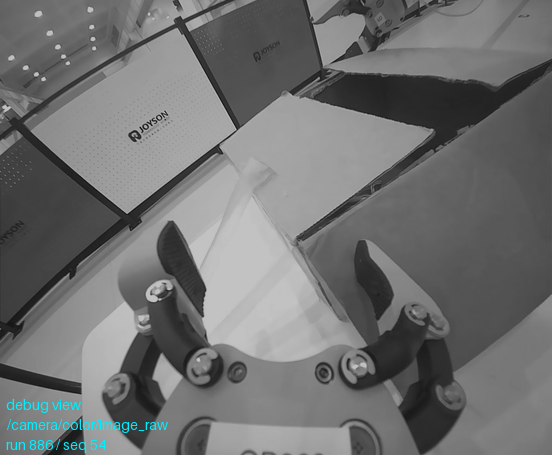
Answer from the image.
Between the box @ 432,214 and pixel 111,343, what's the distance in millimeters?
I get 503 mm.
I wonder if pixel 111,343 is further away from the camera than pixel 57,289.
no
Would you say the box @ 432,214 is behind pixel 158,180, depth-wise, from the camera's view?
no
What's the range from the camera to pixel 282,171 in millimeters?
187 mm, roughly.
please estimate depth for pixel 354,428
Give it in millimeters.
I'd estimate 48 mm.
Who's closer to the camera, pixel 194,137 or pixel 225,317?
Closer: pixel 225,317
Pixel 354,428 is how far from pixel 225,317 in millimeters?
approx 283 mm
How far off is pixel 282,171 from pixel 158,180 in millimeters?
Roughly 2279 mm.
